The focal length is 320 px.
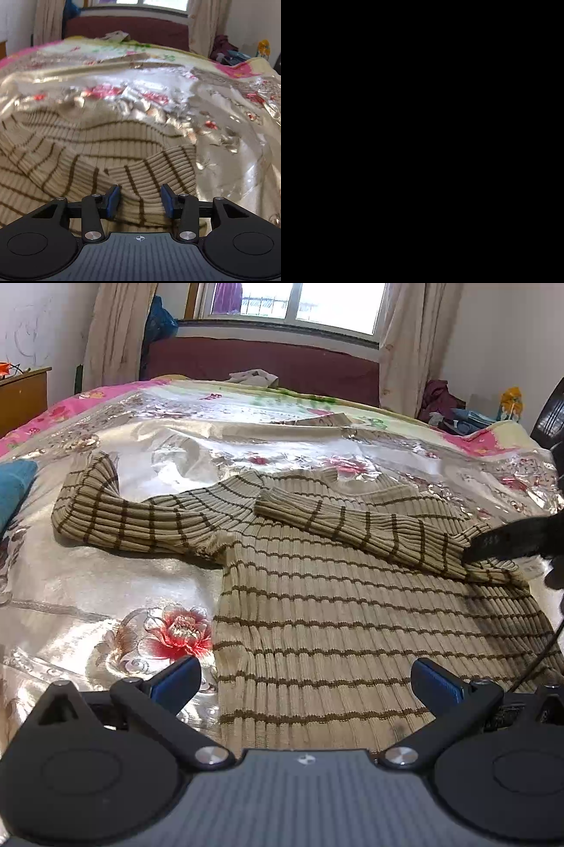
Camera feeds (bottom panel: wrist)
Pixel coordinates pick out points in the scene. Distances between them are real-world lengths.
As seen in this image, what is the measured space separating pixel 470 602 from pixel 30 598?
1.311 ft

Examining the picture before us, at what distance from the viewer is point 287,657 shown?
20.6 cm

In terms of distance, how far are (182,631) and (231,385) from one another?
4.010 ft

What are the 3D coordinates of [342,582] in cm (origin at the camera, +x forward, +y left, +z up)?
(27.7, -5.2, -1.5)

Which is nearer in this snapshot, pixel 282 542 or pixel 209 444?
pixel 282 542

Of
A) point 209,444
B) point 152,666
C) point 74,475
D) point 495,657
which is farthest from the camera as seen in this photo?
point 209,444

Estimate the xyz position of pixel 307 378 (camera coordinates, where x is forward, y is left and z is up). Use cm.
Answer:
(183.4, -14.4, 119.8)

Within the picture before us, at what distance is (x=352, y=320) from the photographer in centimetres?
186.2

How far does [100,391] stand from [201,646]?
3.379 ft

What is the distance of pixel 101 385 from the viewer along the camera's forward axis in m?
1.729

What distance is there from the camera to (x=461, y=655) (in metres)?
0.227

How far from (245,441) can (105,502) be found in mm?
365

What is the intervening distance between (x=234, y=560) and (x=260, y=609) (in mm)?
54

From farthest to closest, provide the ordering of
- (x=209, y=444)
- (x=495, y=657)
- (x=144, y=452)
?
1. (x=209, y=444)
2. (x=144, y=452)
3. (x=495, y=657)

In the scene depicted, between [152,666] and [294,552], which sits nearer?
[152,666]

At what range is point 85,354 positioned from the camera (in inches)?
62.50

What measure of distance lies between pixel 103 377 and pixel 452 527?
2330 millimetres

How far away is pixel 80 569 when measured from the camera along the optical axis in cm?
23.4

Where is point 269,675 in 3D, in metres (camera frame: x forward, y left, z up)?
(0.190, 0.008, -0.067)

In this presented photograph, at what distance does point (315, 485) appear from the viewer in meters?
0.419

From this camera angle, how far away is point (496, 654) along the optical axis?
23.2cm

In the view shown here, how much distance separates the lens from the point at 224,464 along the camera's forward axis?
44.6 cm

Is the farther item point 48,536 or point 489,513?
point 489,513
